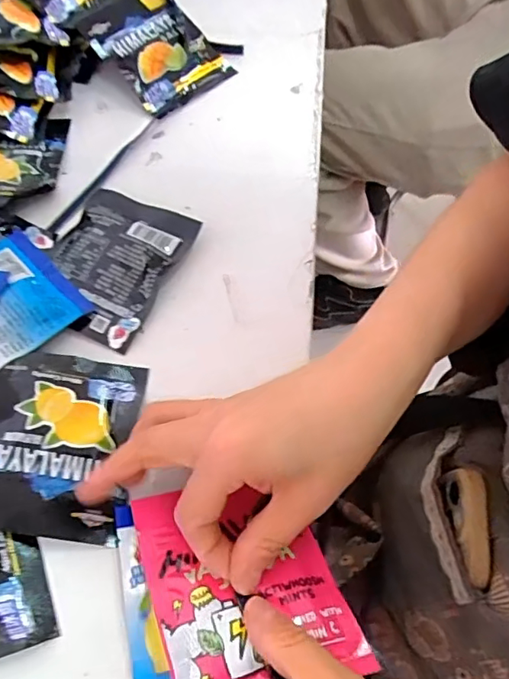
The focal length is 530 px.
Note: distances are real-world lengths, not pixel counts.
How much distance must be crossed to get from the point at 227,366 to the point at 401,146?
0.558 m

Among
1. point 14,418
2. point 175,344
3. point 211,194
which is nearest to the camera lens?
point 14,418

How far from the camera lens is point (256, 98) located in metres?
0.448

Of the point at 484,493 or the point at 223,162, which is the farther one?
the point at 223,162

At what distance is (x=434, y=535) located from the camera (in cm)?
35.7

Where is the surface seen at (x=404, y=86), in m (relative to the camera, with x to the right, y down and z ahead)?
(0.200, -0.344, 0.760)

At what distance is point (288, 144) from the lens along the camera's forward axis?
0.419 meters

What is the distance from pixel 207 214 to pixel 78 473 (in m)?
0.203

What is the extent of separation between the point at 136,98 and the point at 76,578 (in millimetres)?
358

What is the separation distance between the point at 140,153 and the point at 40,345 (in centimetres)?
17.8

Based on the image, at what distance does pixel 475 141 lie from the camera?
28.29 inches

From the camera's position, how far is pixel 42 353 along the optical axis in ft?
1.023

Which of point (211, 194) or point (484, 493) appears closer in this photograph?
point (484, 493)

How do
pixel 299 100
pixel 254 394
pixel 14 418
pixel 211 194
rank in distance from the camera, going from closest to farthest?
1. pixel 254 394
2. pixel 14 418
3. pixel 211 194
4. pixel 299 100

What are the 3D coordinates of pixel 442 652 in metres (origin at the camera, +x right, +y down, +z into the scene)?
(0.126, 0.214, 0.367)

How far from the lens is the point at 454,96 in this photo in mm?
771

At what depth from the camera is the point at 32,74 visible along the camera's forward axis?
1.348ft

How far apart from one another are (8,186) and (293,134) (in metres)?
0.219

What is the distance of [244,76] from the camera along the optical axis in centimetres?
45.5

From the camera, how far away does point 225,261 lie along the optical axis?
0.365 m

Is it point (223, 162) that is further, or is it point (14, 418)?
point (223, 162)

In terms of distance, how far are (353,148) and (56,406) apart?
0.615 metres

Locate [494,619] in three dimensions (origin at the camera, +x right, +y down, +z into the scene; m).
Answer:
(0.137, 0.161, 0.313)
